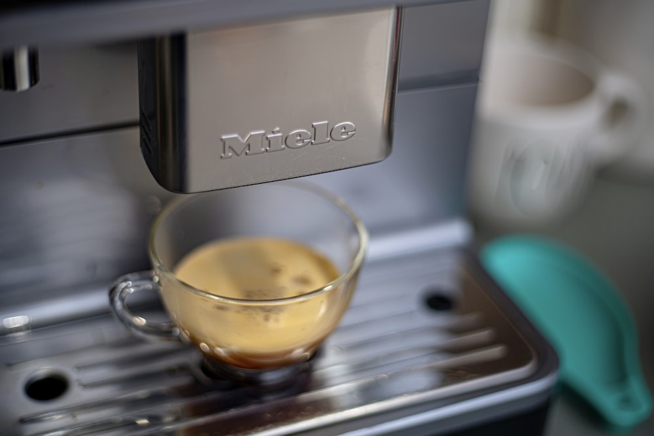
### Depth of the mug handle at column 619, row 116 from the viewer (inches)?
28.2

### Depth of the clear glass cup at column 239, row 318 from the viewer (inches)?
19.2

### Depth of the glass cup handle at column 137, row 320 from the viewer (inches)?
20.3

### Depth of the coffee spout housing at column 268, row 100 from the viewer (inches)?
17.5

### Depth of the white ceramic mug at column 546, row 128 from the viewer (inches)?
26.0

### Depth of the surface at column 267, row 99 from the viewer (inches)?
17.5

